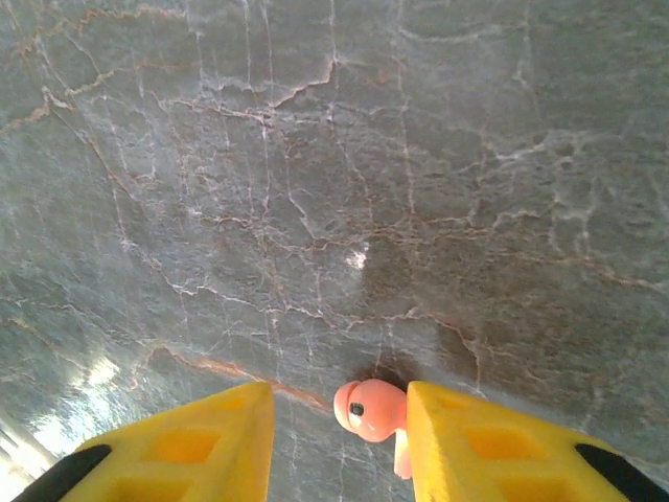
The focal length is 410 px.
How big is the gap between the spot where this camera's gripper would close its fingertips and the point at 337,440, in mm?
45

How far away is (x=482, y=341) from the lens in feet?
0.307

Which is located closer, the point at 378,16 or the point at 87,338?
the point at 378,16

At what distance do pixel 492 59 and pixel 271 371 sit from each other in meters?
0.107

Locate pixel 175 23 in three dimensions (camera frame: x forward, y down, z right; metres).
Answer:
(0.101, -0.056, -0.041)

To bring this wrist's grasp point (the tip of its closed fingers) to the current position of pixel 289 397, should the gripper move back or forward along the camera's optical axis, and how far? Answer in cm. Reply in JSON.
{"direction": "forward", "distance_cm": 3.9}

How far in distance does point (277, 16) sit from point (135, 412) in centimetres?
18.0

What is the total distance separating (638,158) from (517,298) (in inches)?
1.33

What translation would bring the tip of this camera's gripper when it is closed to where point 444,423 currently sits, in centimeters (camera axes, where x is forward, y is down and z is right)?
(-2.3, -0.5, 1.8)

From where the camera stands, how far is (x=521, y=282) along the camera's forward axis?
85mm

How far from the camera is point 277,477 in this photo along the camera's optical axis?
15.2 centimetres

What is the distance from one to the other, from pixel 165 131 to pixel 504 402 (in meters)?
0.114

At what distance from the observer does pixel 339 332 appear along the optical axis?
112 millimetres

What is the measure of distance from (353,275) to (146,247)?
0.254 ft

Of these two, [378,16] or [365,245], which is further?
[365,245]

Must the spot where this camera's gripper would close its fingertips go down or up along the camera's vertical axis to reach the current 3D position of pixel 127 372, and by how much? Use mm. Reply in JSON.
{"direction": "down", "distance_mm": 19}

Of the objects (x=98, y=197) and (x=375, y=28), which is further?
(x=98, y=197)

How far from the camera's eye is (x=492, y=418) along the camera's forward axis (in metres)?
0.072

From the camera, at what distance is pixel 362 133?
0.089 metres

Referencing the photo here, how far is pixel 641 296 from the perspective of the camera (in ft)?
0.247

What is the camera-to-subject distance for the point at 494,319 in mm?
90

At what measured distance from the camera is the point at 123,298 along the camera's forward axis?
0.514 ft

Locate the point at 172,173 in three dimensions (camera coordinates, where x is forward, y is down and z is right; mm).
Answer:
(120, -22, -49)

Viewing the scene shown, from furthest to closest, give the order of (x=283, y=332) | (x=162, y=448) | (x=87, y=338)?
(x=87, y=338) > (x=283, y=332) > (x=162, y=448)

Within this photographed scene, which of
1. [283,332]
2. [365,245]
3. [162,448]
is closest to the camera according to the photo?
[162,448]

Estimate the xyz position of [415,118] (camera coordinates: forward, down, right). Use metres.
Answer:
(0.082, -0.026, 0.016)

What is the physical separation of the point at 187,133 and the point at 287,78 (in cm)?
3.6
